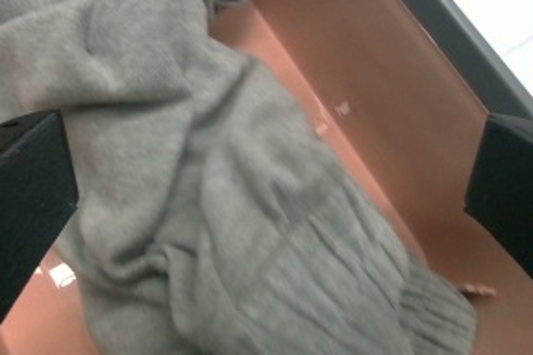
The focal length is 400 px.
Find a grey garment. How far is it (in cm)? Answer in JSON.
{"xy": [245, 267], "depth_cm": 10.3}
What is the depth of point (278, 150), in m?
0.112
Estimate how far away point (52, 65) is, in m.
0.127
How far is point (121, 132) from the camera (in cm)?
13.0
